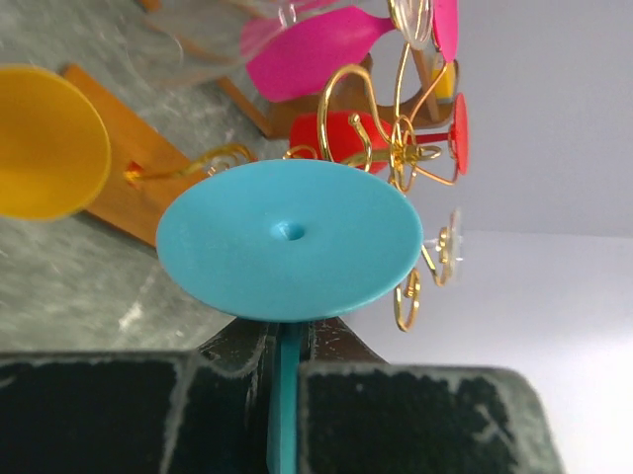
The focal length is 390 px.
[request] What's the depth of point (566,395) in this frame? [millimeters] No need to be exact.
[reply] 796 mm.
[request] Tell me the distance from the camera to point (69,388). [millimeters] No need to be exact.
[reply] 31 mm.
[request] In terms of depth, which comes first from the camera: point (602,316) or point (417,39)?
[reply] Point (417,39).
